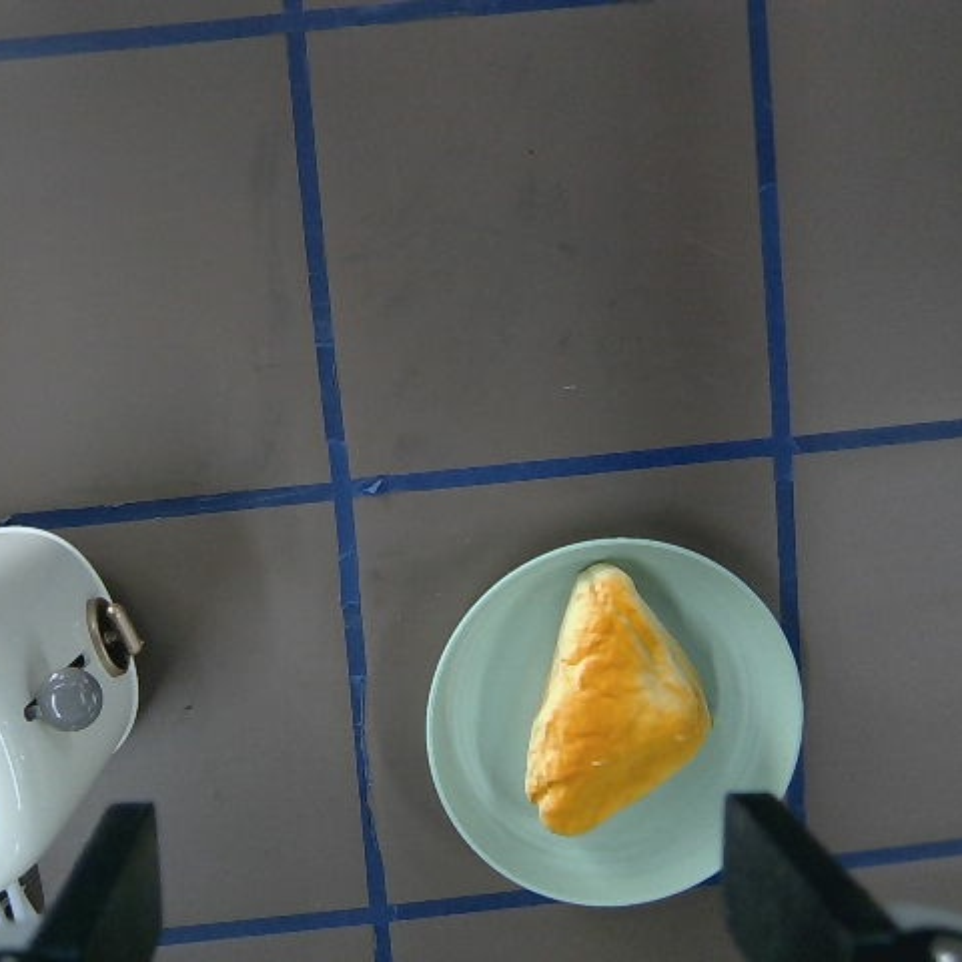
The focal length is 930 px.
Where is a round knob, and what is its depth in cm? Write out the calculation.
Location: (69, 700)
Opposite edges: (42, 685), (98, 713)
Apparent size = √((98 − 42)² + (713 − 685)²) = 63 px
Real size ≈ 2.4 cm
Distance from the camera = focal length × real size ÷ apparent size = 930 × 2.4 ÷ 63 = 35.4 cm
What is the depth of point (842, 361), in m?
0.495
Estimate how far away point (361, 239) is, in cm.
48.3
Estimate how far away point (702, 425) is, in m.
0.497
